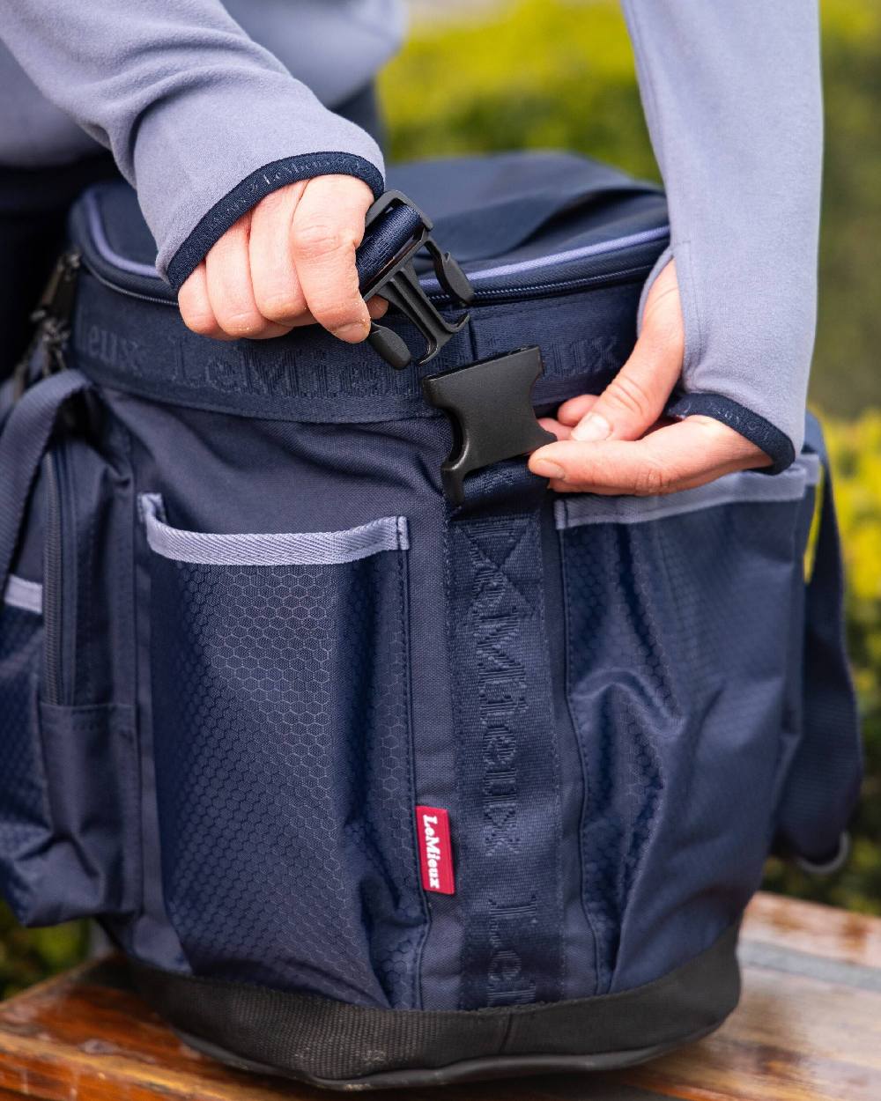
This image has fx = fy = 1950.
the bag lid depth value ... 38.4 inches
lens-to-black base trim located at x=440, y=1031 distance ... 36.4 inches
the zipper located at x=440, y=295 depth ... 35.3 inches
est. distance the grey binding tape located at x=269, y=542 to the bag lid located at x=467, y=214 ... 7.9 inches
deeper of point x=813, y=762 and point x=754, y=8 ... point x=813, y=762
the black plastic buckle located at x=410, y=289 depth from viewpoint ... 34.3 inches
the grey binding tape located at x=269, y=542 depth estimate ... 35.8 inches
real distance the black plastic buckle located at x=410, y=289 to the zipper located at x=440, y=295 ... 1.1 inches
